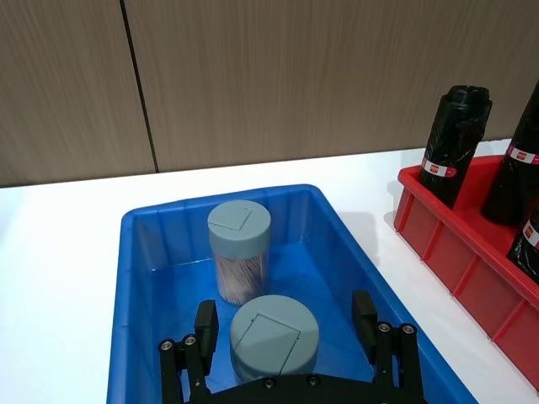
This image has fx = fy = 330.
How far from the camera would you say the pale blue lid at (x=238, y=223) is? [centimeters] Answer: I'd say 24.7 centimeters.
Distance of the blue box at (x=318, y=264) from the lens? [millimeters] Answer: 318 millimeters, roughly.
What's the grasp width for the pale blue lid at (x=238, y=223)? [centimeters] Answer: It's about 4.4 centimeters across.
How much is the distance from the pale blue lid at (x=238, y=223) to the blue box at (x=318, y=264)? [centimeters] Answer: Estimated: 10.9 centimeters.
